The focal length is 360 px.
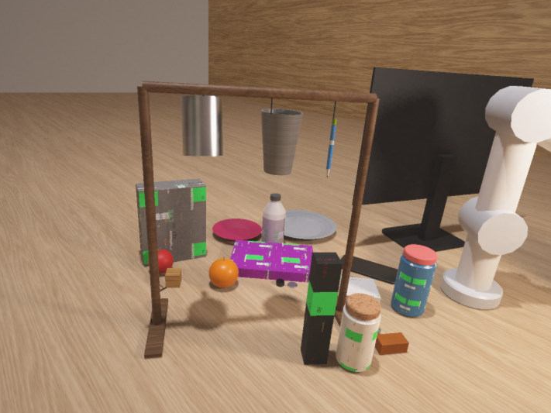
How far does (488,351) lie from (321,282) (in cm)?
40.2

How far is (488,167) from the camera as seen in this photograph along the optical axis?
0.79 metres

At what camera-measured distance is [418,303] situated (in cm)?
78.0

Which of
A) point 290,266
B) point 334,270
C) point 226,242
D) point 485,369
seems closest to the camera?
point 334,270

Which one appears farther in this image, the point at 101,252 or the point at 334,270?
the point at 101,252

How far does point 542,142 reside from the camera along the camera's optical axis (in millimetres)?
724

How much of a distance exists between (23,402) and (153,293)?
0.788 ft

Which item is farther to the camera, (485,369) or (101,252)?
(101,252)

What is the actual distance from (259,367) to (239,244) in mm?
412

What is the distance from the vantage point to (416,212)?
139.3 cm

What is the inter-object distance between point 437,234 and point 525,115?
0.53 m

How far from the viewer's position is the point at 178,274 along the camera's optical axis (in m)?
0.83

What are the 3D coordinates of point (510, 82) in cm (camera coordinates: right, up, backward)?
(69.0, 36.5, -106.9)

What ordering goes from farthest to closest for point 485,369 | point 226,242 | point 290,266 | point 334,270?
point 226,242, point 290,266, point 485,369, point 334,270

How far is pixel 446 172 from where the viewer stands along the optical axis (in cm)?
106.7

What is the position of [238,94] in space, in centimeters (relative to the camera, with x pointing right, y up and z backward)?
(-5.9, 17.8, -56.8)

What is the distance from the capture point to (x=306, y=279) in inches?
35.17

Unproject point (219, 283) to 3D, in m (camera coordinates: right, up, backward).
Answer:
(-0.128, -0.175, -0.823)

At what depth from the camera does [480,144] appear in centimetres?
111.8

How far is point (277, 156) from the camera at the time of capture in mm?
627

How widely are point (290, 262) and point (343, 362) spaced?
329 millimetres

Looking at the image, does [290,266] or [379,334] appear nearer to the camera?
[379,334]

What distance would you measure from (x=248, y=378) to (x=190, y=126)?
431 mm
